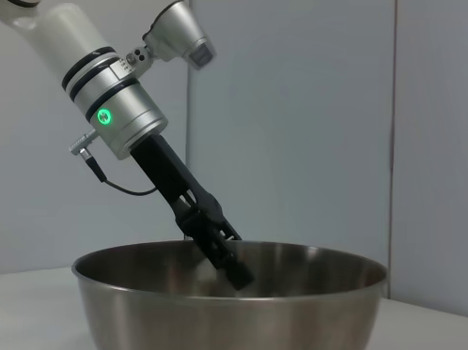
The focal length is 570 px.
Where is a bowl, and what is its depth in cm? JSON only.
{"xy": [199, 347], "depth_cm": 32.2}
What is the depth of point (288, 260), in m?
0.496
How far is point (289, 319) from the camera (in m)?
0.316
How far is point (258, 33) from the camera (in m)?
0.880
